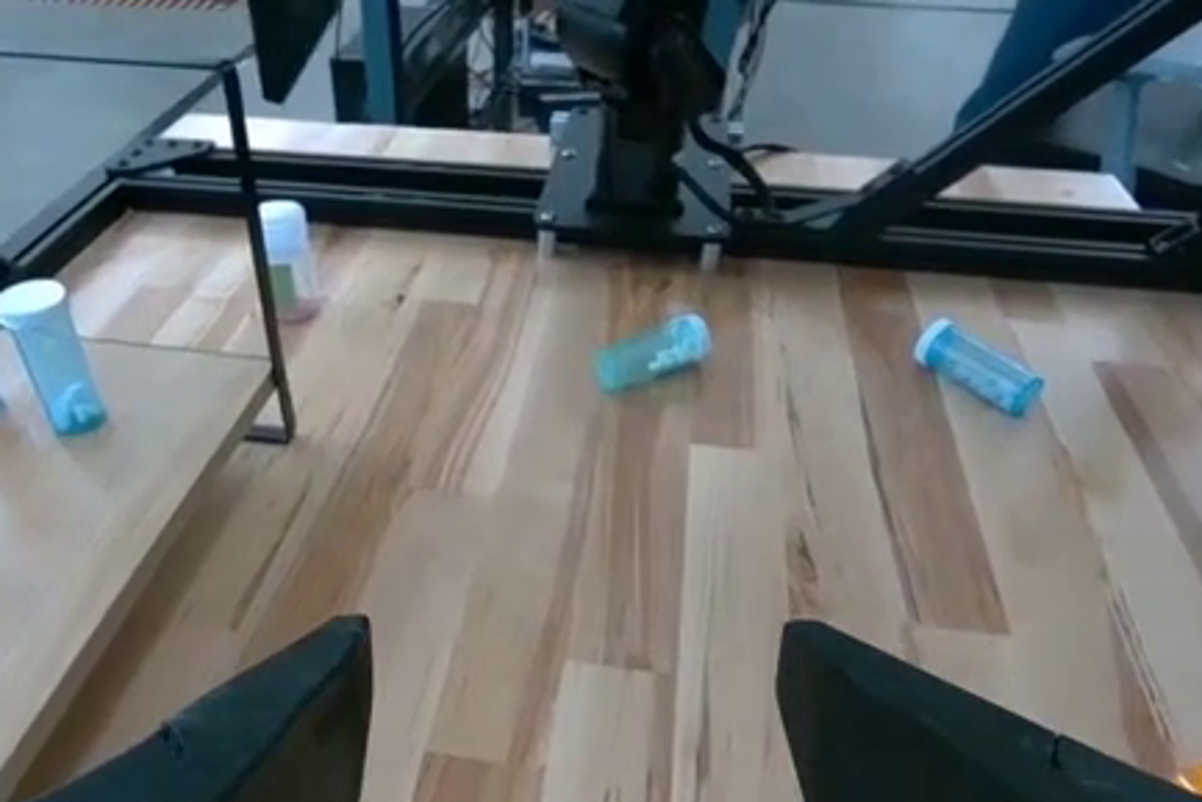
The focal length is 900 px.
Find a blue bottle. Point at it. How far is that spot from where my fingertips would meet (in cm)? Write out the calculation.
Where the fingertips would meet: at (594, 663), depth: about 11.0 cm
Blue bottle: at (945, 348), depth: about 48.2 cm
Forward = object depth - fingertip depth = 48.2 - 11.0 = 37.2 cm
Right of the fingertips: about 22.4 cm
Down from the fingertips: about -10.4 cm
Straight-line distance = sqrt(forward^2 + right^2 + down^2) = sqrt(37.2^2 + 22.4^2 + (-10.4)^2) = 44.7 cm
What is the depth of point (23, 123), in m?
2.922
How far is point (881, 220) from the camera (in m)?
0.562
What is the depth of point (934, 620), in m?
0.364
